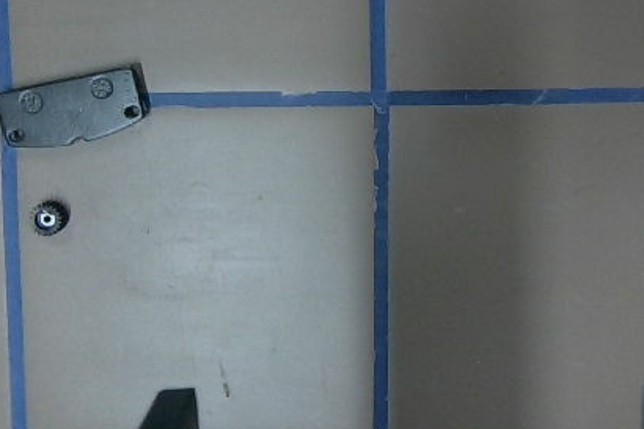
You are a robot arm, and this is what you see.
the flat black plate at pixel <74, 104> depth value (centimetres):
46
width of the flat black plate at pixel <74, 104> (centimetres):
4
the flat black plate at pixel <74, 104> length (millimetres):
93
